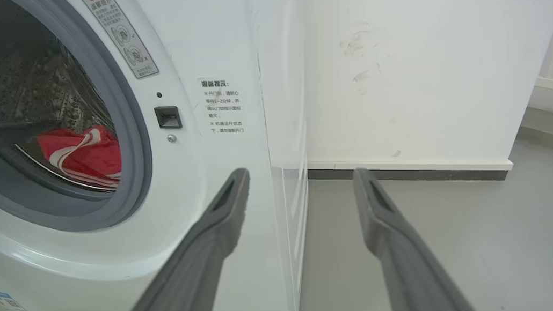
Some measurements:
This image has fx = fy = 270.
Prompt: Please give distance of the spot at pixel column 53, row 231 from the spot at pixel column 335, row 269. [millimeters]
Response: A straight line from the spot at pixel column 53, row 231 to the spot at pixel column 335, row 269 would be 559 mm long.

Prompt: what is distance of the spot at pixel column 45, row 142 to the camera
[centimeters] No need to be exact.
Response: The spot at pixel column 45, row 142 is at a depth of 47 cm.

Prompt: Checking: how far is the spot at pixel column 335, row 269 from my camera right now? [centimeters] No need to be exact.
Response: The distance between the lens and the spot at pixel column 335, row 269 is 64 cm.

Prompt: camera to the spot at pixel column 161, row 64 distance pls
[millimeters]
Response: The range from the camera to the spot at pixel column 161, row 64 is 241 mm.

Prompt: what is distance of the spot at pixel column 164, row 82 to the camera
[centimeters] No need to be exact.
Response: The distance from the camera to the spot at pixel column 164, row 82 is 25 cm.

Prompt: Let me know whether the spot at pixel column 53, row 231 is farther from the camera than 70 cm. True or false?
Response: False.

